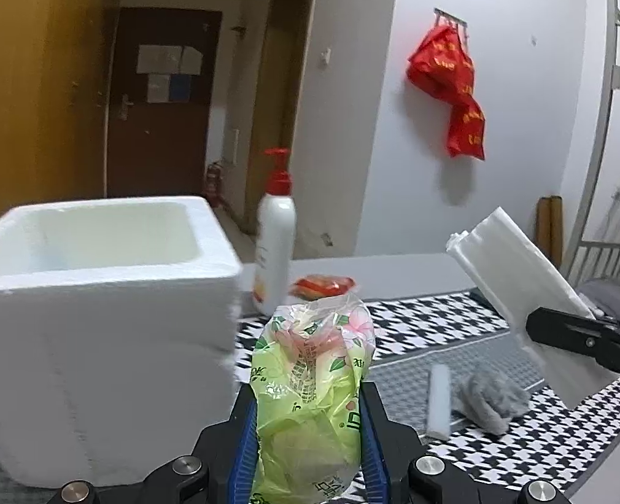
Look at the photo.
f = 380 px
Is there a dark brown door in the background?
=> Yes, there is.
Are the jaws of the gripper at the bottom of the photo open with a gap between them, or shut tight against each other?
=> Open with a gap
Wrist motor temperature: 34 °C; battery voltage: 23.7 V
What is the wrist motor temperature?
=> The wrist motor temperature is 34 °C.
how far away is the spot located at [507, 262] from the camera in this shot
Report lengths in inches. No need to be exact. Digits only.
=> 7
I'd like the distance from the camera to the small white roll located at [439, 400]. Report lengths in inches. No need to be exact. Digits only.
=> 13
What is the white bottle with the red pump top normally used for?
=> Dispensing liquid
Where along the depth axis is the green bag located at [310, 409], counting from the camera (inches)? No need to be exact. Digits only.
=> 4
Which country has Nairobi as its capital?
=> Kenya
